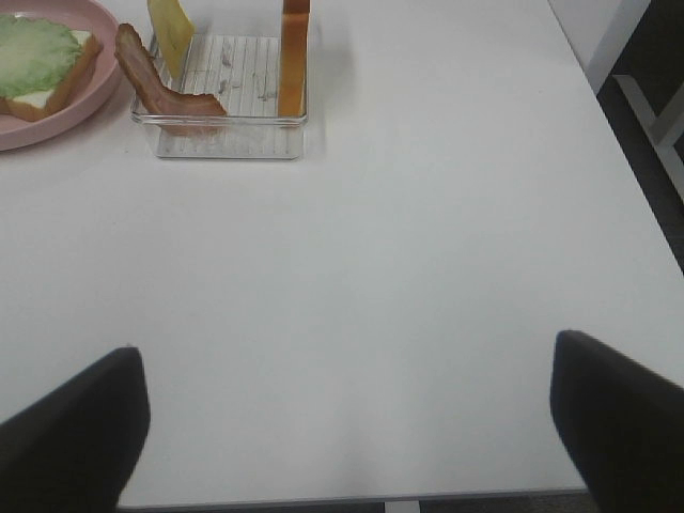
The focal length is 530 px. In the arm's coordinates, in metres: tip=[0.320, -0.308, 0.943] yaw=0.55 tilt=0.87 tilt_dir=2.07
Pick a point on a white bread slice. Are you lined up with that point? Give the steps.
White bread slice: pixel (34, 106)
Where the gripper would land if lowered vertically: (310, 473)
Gap right in the image ≈ -0.225 m
Gap up in the image ≈ 0.273 m
Image right, in the arm's axes = (cos(yaw), sin(yaw)) = (cos(0.55), sin(0.55)) = (0.853, 0.523)
Image up, in the arm's axes = (-sin(yaw), cos(yaw)) = (-0.523, 0.853)
Move = gap right · image right + gap up · image up = -0.225 · (0.853, 0.523) + 0.273 · (-0.523, 0.853) = (-0.335, 0.115) m
Goal = tip + move = (0.320, -0.308) + (-0.335, 0.115) = (-0.015, -0.193) m
Length of the move = √((-0.335)² + 0.115²) = 0.354 m
Lined up (within 0.02 m)? 0.354 ≥ 0.02, so no
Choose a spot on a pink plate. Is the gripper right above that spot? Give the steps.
Pink plate: pixel (105, 77)
Where the gripper would land if lowered vertically: (310, 473)
Gap right in the image ≈ -0.175 m
Gap up in the image ≈ 0.303 m
Image right, in the arm's axes = (cos(yaw), sin(yaw)) = (cos(0.55), sin(0.55)) = (0.853, 0.523)
Image up, in the arm's axes = (-sin(yaw), cos(yaw)) = (-0.523, 0.853)
Move = gap right · image right + gap up · image up = -0.175 · (0.853, 0.523) + 0.303 · (-0.523, 0.853) = (-0.308, 0.167) m
Goal = tip + move = (0.320, -0.308) + (-0.308, 0.167) = (0.012, -0.141) m
Length of the move = √((-0.308)² + 0.167²) = 0.350 m
Lined up (within 0.02 m)? 0.350 ≥ 0.02, so no
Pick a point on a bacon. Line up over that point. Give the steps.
Bacon: pixel (160, 100)
Where the gripper would land if lowered vertically: (310, 473)
Gap right in the image ≈ -0.125 m
Gap up in the image ≈ 0.275 m
Image right, in the arm's axes = (cos(yaw), sin(yaw)) = (cos(0.55), sin(0.55)) = (0.853, 0.523)
Image up, in the arm's axes = (-sin(yaw), cos(yaw)) = (-0.523, 0.853)
Move = gap right · image right + gap up · image up = -0.125 · (0.853, 0.523) + 0.275 · (-0.523, 0.853) = (-0.250, 0.169) m
Goal = tip + move = (0.320, -0.308) + (-0.250, 0.169) = (0.070, -0.139) m
Length of the move = √((-0.250)² + 0.169²) = 0.302 m
Lined up before moving (within 0.02 m)? 0.302 ≥ 0.02, so no
